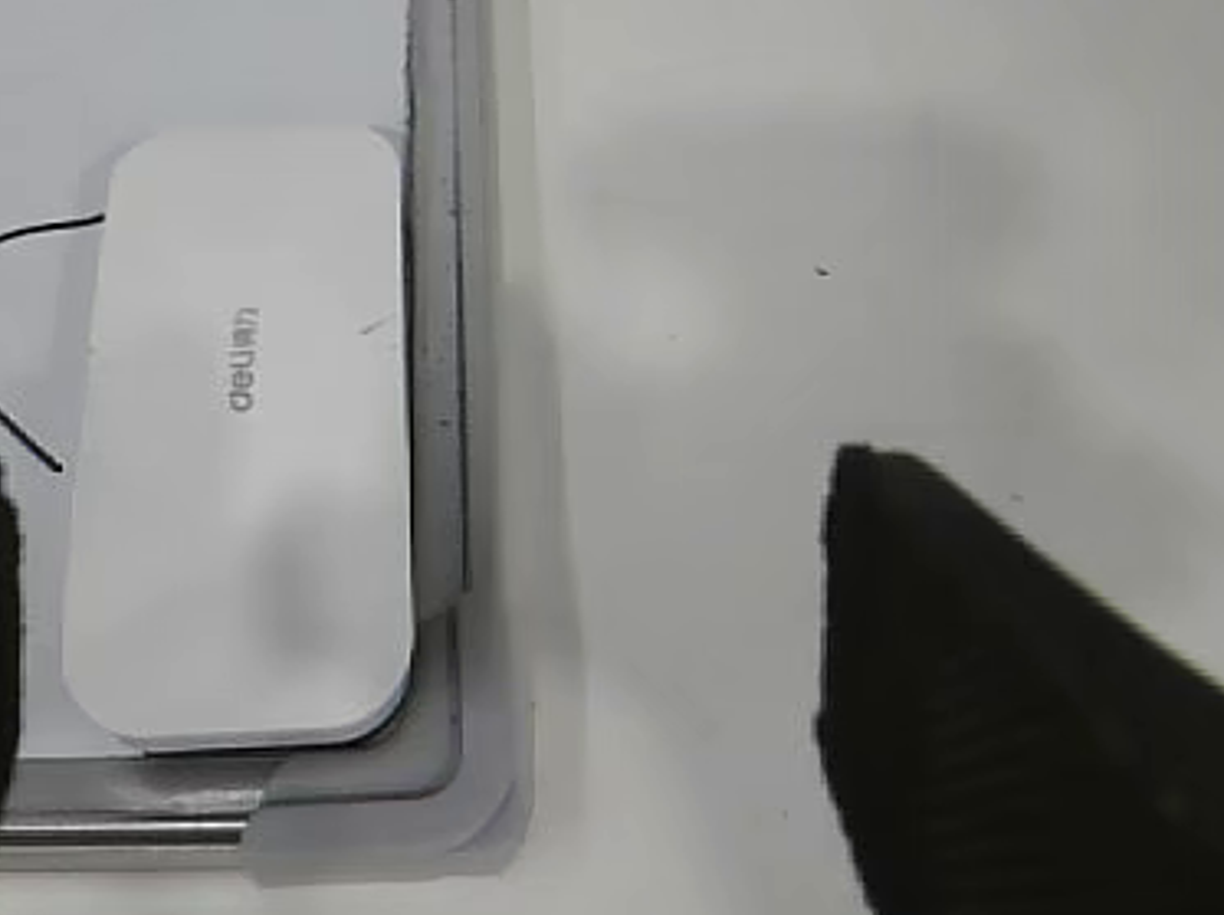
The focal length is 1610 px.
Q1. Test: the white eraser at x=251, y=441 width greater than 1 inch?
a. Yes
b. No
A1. a

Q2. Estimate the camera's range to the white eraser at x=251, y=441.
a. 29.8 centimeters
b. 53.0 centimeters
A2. a

